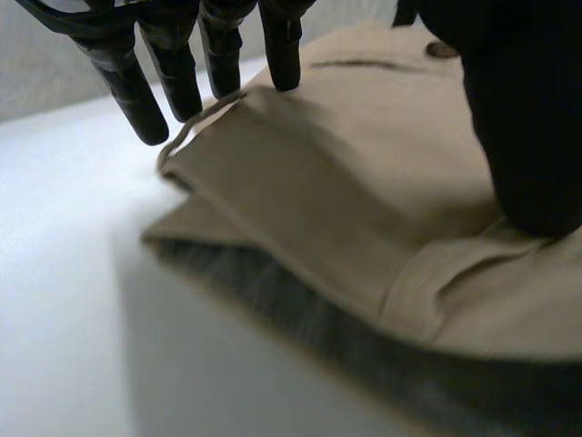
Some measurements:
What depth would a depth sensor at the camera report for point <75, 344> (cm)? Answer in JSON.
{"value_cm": 19.1}
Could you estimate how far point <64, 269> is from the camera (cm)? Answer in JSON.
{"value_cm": 23.1}
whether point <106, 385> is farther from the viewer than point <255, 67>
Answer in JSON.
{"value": false}
